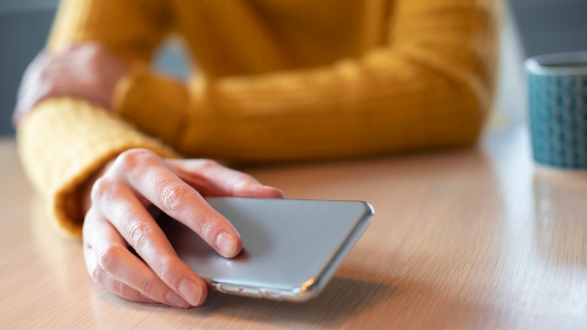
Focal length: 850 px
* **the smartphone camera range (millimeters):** 496
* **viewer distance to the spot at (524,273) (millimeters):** 516
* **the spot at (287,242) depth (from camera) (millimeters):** 496
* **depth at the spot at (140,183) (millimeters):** 565
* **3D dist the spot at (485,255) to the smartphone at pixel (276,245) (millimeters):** 142
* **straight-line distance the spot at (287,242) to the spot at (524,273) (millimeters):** 146
